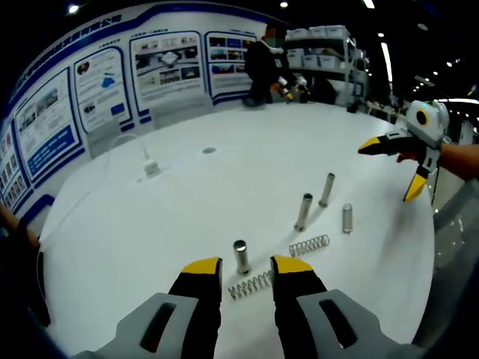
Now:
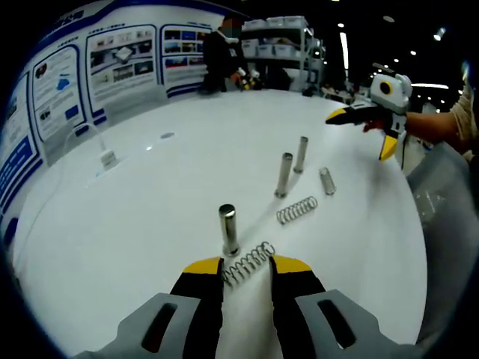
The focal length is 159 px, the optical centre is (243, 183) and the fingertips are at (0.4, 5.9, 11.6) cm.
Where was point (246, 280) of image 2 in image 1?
[254, 293]
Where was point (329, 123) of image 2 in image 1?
[361, 152]
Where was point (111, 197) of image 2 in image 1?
[150, 205]
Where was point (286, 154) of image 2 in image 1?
[306, 194]
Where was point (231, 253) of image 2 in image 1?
[243, 273]
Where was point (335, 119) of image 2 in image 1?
[368, 149]
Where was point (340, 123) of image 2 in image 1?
[373, 153]
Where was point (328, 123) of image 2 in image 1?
[360, 153]
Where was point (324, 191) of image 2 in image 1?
[342, 228]
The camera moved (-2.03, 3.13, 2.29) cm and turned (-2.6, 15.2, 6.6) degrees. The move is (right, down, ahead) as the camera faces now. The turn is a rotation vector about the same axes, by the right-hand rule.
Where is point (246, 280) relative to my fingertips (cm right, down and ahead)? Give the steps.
Same point in image 1: (254, 293)
Lens distortion: too large to triangulate
Estimated depth ≈ 11.6 cm
Right of the camera ≈ 0.3 cm
Down from the camera ≈ 8.2 cm
Offset = (right, down, depth) - fingertips = (0.3, 8.2, 11.6) - (0.4, 5.9, 11.6) = (-0.1, 2.3, 0.0) cm
Between the fingers? no
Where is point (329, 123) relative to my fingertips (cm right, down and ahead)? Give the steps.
Same point in image 1: (361, 152)
Lens distortion: too large to triangulate
Estimated depth ≈ 23.7 cm
Right of the camera ≈ 15.3 cm
Down from the camera ≈ -10.7 cm
Offset = (right, down, depth) - fingertips = (15.3, -10.7, 23.7) - (0.4, 5.9, 11.6) = (14.9, -16.6, 12.1) cm
Between the fingers? no
